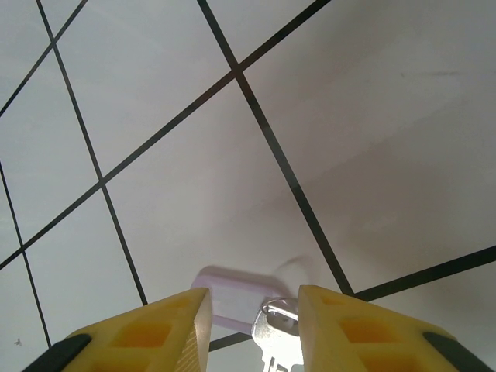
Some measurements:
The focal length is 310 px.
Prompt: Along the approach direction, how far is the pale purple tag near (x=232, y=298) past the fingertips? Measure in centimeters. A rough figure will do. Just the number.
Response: 3

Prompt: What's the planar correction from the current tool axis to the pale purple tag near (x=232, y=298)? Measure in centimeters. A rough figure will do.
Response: 1 to the left, 3 down

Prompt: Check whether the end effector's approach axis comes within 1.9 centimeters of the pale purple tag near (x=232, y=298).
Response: no

